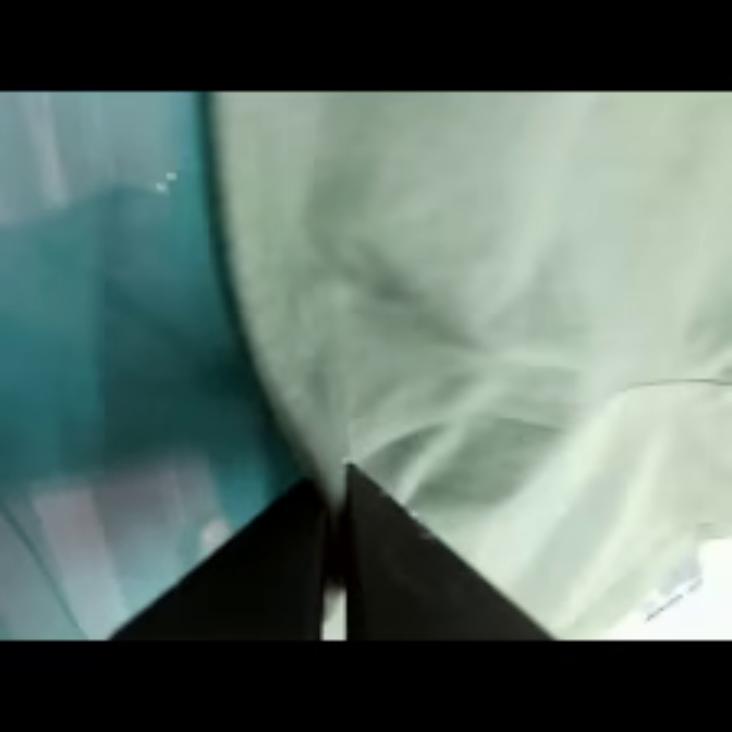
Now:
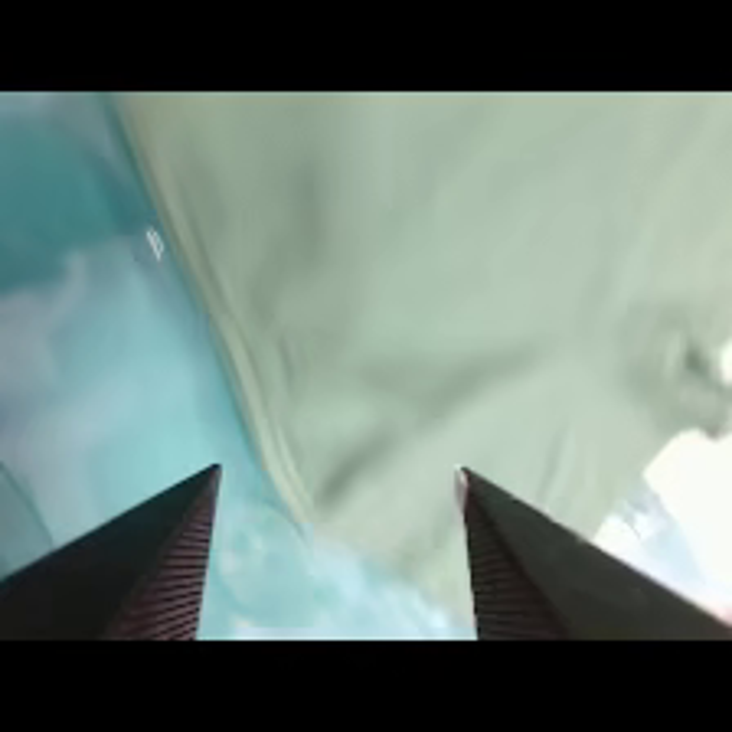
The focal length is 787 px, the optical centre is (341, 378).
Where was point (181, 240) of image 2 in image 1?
moved
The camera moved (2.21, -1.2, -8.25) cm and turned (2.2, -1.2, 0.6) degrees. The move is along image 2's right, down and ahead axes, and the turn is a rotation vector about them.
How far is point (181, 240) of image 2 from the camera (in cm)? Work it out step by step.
Same point in image 1: it moved, so can't triangulate
Depth ≈ 24.1 cm
